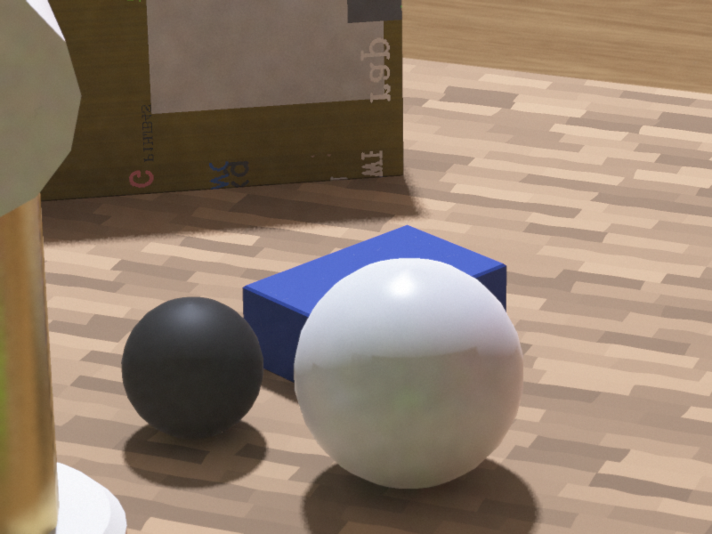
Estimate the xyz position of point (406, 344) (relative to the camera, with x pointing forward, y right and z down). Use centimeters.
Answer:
(84.5, 1.4, 2.2)

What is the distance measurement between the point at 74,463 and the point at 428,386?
0.121m

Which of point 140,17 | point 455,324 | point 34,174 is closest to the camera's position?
point 34,174

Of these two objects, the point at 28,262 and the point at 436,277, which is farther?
the point at 436,277

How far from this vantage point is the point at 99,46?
106.9 cm

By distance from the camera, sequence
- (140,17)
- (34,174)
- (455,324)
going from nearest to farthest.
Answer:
(34,174)
(455,324)
(140,17)

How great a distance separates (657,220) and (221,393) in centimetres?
23.2

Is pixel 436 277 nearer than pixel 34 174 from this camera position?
No

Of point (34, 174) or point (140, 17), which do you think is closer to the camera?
point (34, 174)

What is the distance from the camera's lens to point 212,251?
104.6 cm

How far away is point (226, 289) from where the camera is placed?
101.6 centimetres

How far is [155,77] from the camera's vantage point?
107.7 centimetres

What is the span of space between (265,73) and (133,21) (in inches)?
2.03

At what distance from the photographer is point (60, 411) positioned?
0.933 meters

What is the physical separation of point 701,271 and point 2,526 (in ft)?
1.084

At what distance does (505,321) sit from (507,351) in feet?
0.034

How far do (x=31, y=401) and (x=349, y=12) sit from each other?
0.342 meters

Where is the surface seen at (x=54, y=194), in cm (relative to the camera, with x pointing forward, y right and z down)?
(108.9, -10.8, -2.6)

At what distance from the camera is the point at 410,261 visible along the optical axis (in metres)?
0.870

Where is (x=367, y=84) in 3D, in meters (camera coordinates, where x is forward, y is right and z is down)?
(1.090, 0.004, -0.066)

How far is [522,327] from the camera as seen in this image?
3.229ft

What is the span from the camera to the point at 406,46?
3510mm

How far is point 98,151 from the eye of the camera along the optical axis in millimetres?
1085
